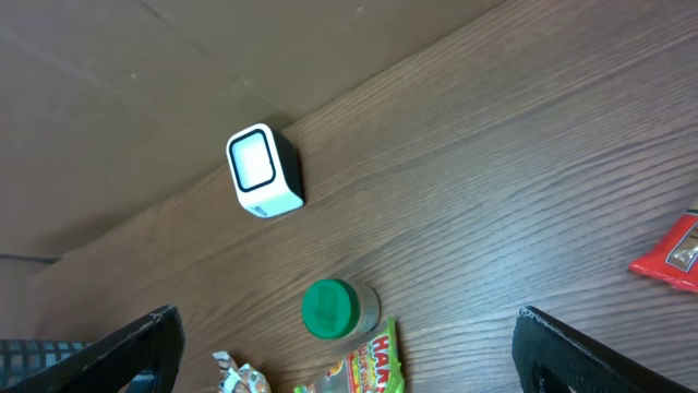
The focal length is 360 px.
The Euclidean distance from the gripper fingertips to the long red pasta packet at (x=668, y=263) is 35.7 cm.
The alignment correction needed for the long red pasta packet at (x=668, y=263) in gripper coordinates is 28.3 cm right and 11.3 cm down.
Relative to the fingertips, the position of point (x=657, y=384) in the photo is lower.
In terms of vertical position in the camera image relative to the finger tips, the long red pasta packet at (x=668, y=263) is further up.
